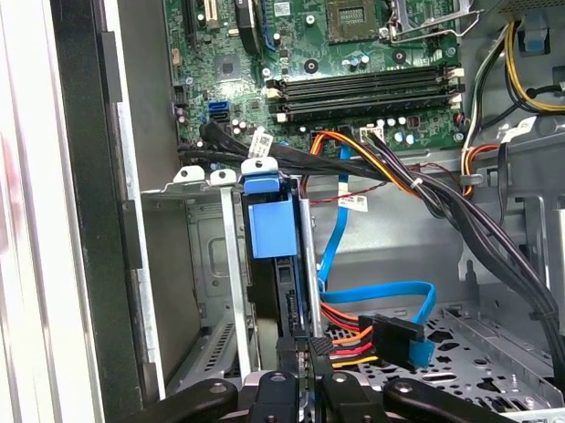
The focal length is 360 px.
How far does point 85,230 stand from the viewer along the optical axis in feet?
0.520

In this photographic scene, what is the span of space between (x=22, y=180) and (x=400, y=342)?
358 millimetres

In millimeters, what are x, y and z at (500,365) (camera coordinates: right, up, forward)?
(138, -97, 227)

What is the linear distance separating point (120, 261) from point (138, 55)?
0.464ft

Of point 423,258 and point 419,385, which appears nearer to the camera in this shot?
point 419,385

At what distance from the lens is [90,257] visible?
159mm

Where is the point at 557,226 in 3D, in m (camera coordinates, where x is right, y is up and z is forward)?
(0.129, -0.007, 0.169)

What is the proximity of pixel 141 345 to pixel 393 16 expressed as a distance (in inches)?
12.13

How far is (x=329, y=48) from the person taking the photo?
0.310 metres

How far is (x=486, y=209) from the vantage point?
26.1cm

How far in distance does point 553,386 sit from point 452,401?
0.130 meters

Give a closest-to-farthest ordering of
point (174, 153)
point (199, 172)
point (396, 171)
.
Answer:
point (199, 172) → point (396, 171) → point (174, 153)

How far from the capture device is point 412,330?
0.162 m

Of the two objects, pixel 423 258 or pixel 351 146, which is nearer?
pixel 351 146

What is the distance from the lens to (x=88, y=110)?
157mm

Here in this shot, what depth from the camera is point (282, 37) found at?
31.1 cm

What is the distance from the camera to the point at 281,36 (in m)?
0.310
